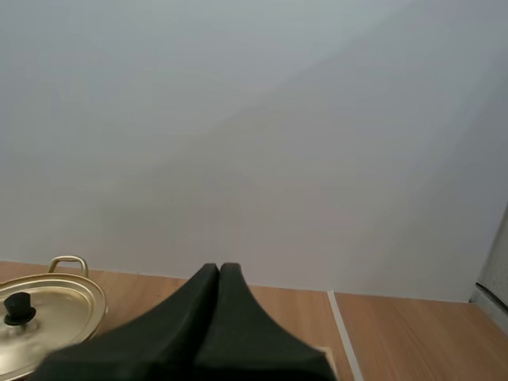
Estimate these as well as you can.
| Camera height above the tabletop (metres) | 0.346 |
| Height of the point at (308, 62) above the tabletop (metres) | 0.377 |
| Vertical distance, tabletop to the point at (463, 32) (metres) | 0.432 |
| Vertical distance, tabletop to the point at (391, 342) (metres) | 0.000 |
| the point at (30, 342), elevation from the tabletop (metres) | 0.075 |
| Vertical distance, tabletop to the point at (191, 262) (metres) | 0.033 |
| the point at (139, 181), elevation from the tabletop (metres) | 0.178 |
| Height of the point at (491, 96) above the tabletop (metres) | 0.355 |
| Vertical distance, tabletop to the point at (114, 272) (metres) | 0.000 |
